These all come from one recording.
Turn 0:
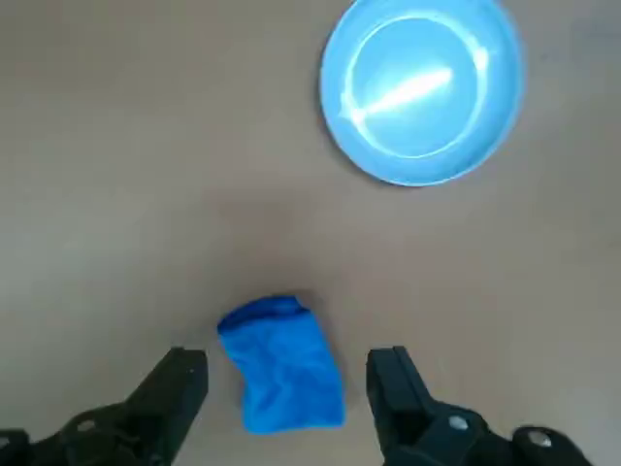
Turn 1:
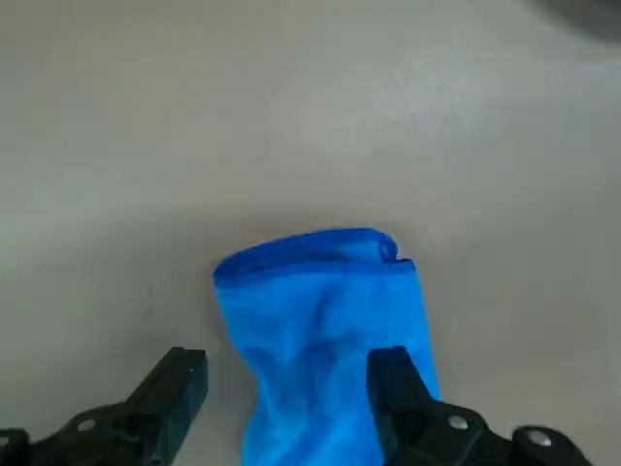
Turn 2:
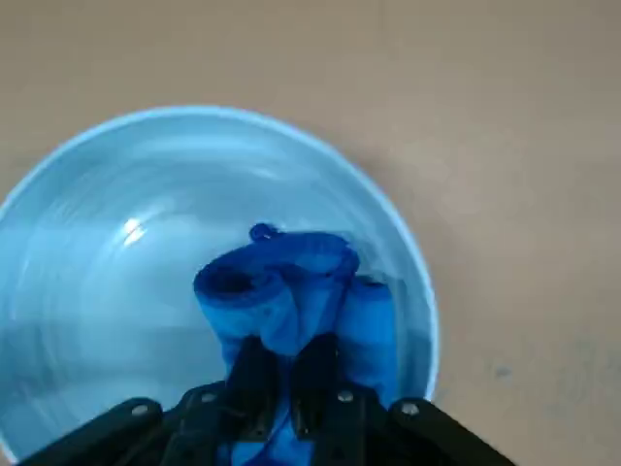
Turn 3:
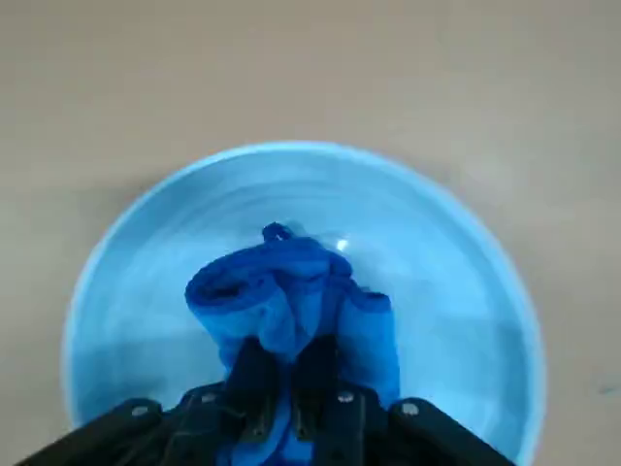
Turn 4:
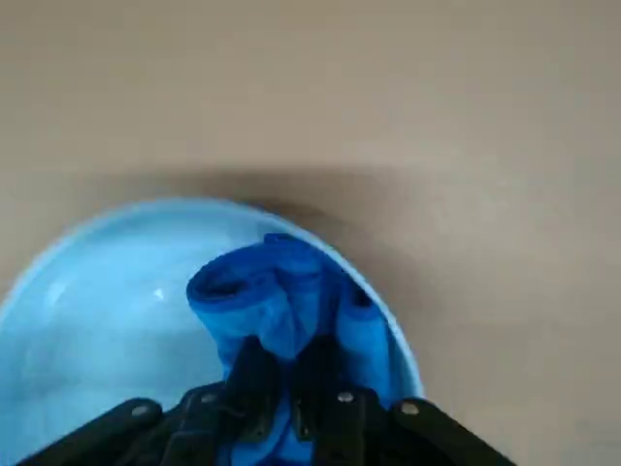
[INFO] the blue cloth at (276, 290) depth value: 133 mm
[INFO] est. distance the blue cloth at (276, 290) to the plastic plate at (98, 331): 105 mm
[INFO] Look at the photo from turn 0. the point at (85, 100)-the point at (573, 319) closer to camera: the point at (85, 100)
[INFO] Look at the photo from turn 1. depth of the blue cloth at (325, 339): 181 mm
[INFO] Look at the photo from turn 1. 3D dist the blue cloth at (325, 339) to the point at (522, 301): 126 mm
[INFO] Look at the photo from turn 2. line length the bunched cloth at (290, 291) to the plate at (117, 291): 89 mm
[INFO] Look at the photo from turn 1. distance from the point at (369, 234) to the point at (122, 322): 144 mm
